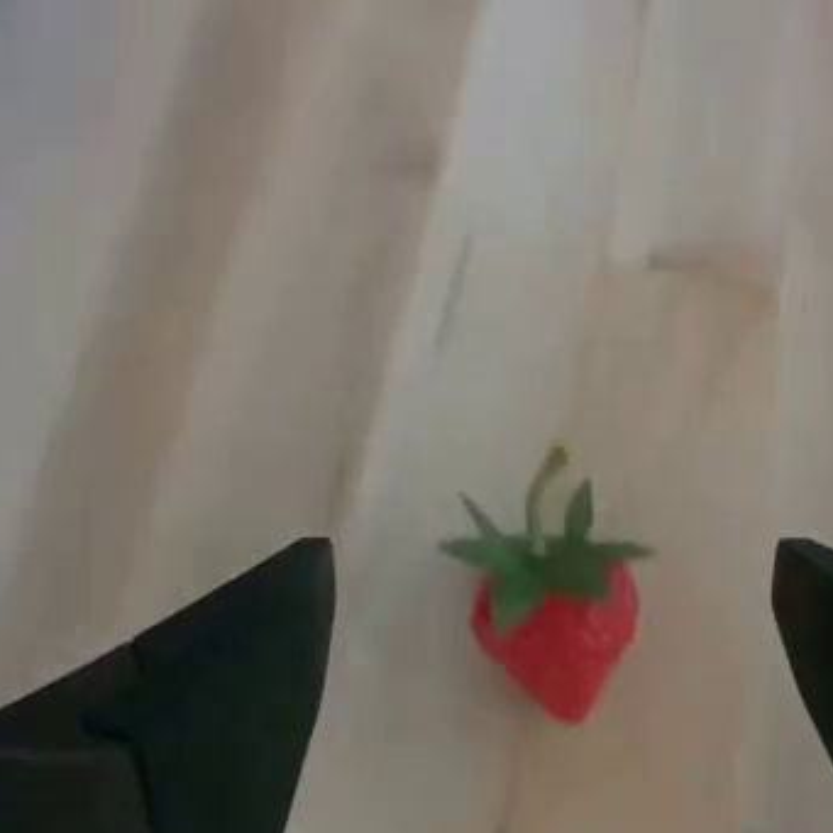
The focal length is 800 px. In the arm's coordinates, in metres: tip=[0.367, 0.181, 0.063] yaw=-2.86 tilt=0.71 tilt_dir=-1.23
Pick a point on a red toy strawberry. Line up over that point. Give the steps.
Red toy strawberry: at (558, 607)
Spot straight below the gripper: (568, 610)
Gap right in the image ~ -0.002 m
Gap up in the image ~ 0.001 m
Image right, in the arm's axes = (cos(yaw), sin(yaw)) = (cos(-2.86), sin(-2.86)) = (-0.961, -0.278)
Image up, in the arm's axes = (-sin(yaw), cos(yaw)) = (0.278, -0.961)
Move = gap right * image right + gap up * image up = -0.002 * (-0.961, -0.278) + 0.001 * (0.278, -0.961) = (0.002, 0.000) m
Goal = tip + move = (0.367, 0.181) + (0.002, 0.000) = (0.369, 0.181) m
Length of the move = sqrt(0.002**2 + 0.000**2) = 0.002 m
Lined up before moving (within 0.02 m)? 0.002 < 0.02, so yes
